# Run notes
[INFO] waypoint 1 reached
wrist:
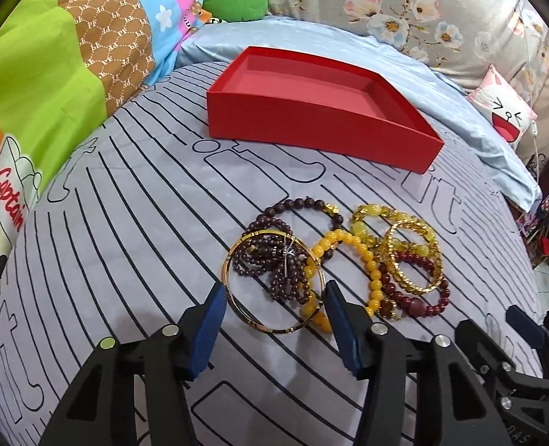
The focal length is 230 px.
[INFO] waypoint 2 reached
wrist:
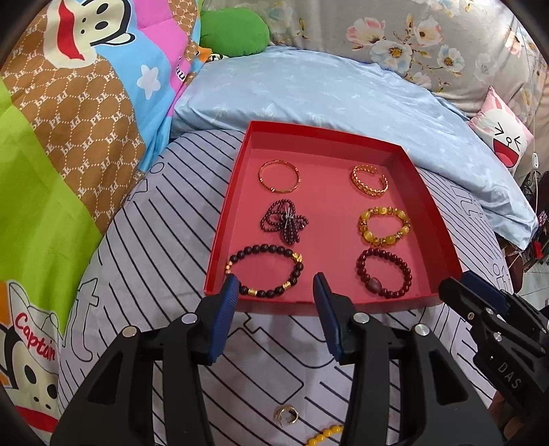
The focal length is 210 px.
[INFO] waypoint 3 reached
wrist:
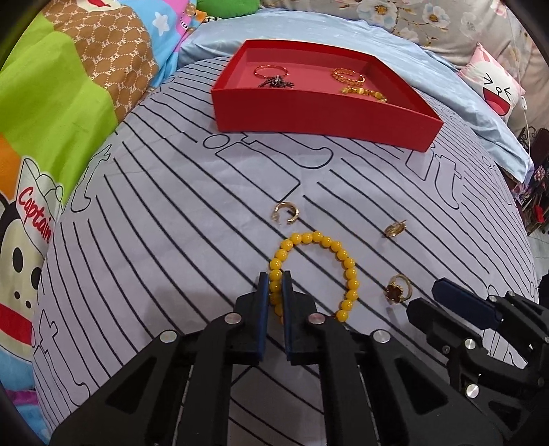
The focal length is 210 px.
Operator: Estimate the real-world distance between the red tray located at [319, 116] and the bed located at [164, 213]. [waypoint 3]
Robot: My estimate is 15.7 centimetres.
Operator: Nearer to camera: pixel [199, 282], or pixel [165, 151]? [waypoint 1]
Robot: Pixel [199, 282] sits closer.
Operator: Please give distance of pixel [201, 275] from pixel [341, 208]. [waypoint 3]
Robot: Roughly 11.1 centimetres in a straight line.
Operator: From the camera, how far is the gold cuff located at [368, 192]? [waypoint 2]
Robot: 26.6 centimetres or so.
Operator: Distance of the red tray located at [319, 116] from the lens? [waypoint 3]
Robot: Close to 17.3 centimetres.
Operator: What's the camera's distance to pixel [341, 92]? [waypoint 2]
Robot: Depth: 43.4 centimetres.
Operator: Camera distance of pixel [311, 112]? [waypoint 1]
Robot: It's about 17.4 centimetres away.
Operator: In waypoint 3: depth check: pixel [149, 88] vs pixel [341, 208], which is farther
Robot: Pixel [149, 88] is further away.
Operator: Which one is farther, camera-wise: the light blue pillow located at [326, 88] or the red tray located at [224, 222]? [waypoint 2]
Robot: The light blue pillow is farther.
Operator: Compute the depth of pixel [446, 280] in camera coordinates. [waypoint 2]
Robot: It's 11.0 centimetres away.
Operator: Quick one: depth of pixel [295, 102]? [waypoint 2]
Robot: It's 35.2 centimetres away.
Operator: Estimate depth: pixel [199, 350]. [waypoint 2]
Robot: Around 6.3 centimetres.
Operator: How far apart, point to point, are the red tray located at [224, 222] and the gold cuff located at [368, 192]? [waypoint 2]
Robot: Approximately 19.7 centimetres.
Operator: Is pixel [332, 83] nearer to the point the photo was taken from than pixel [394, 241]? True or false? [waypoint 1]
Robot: False
